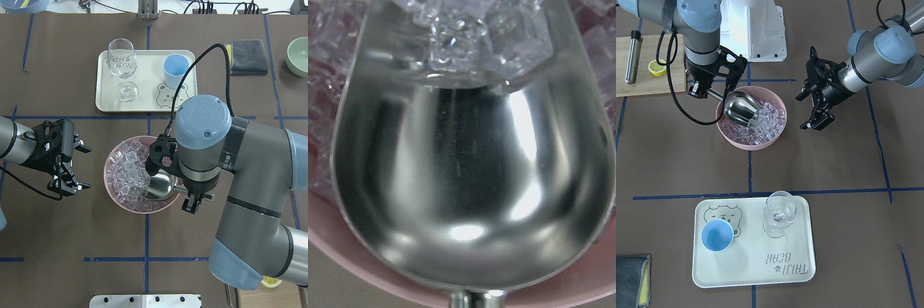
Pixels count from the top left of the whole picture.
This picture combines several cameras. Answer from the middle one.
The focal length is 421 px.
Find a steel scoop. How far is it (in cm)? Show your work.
Position in the image: (475, 172)
Edges: (344, 217), (607, 217)
Span in pixels = 607 - 344 = 263 px
True span: about 9.1 cm
Depth = focal length * true span / span in pixels = 421 * 9.1 / 263 = 14.6 cm
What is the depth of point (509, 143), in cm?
15.5
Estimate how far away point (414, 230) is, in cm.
14.7
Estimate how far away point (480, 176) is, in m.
0.15
